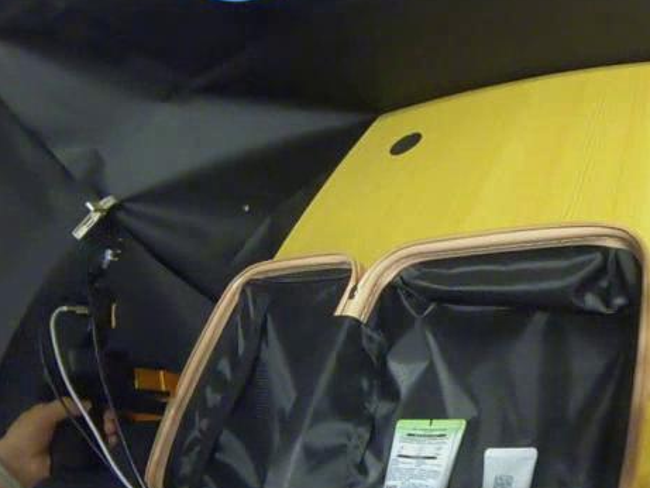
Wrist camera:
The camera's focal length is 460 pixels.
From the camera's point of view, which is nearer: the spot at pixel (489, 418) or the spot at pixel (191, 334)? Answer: The spot at pixel (489, 418).
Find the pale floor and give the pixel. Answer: I can't spot any pale floor.
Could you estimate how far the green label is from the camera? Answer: Estimated at 0.252 meters.
